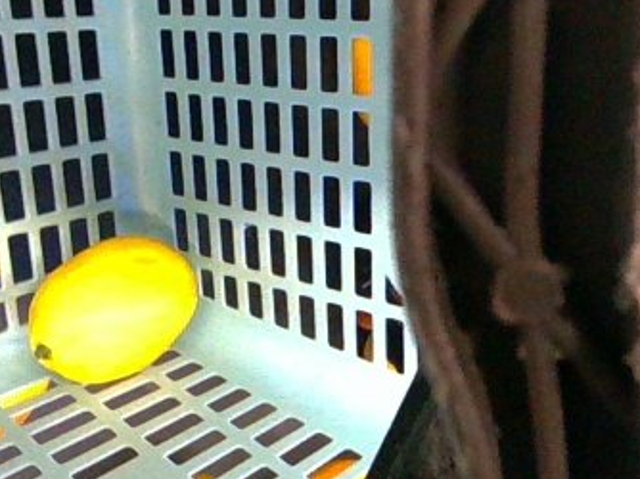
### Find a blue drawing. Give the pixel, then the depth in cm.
not found

### How far are point (x=294, y=278) and point (x=12, y=64) from each other (cm)? Leave out the unit.
14.0

### Point to a yellow lemon, then give the depth in cm.
(x=114, y=309), 32.8 centimetres

